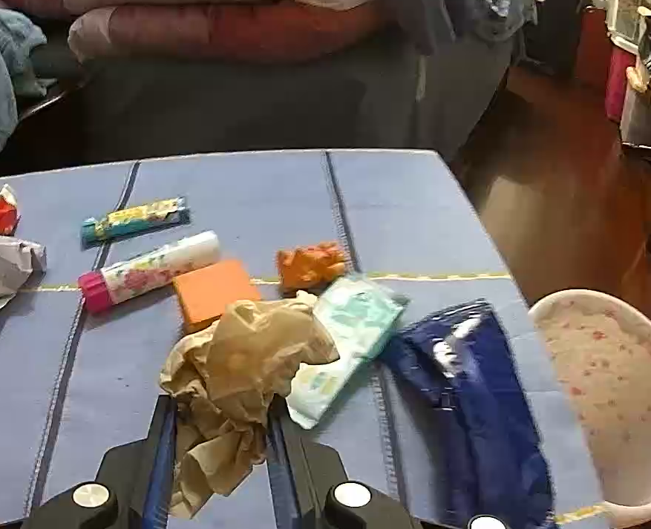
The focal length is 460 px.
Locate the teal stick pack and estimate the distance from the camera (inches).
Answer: (136, 220), 11.7 inches
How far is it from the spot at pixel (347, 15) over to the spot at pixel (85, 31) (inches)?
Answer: Approximately 19.1 inches.
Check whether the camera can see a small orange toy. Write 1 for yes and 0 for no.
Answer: 1
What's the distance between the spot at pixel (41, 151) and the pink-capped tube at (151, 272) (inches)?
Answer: Approximately 26.9 inches.
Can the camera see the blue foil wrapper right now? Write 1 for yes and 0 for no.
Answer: 1
